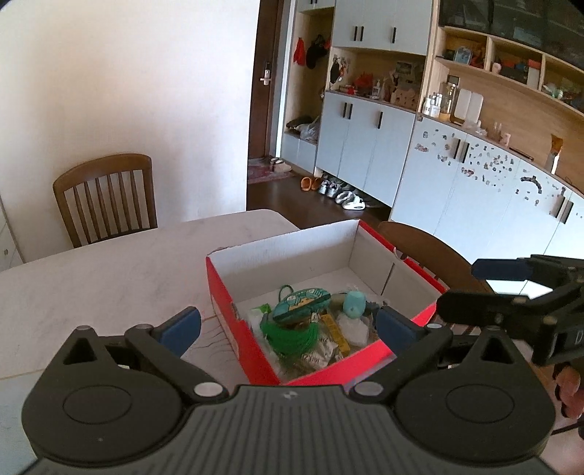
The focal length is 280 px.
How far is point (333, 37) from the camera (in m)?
1.992
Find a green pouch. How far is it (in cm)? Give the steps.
Pixel: (292, 309)
Edge pixels: (277, 304), (325, 308)
Apparent size = √((325 − 277)² + (308 − 304)²) = 48 px
True size ≈ 6.4 cm
Depth = focal length × true size ÷ apparent size = 280 × 6.4 ÷ 48 = 37.3 cm
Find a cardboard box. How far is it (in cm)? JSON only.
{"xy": [343, 254], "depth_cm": 52.3}
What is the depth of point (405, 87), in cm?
190.0
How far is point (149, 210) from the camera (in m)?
1.120
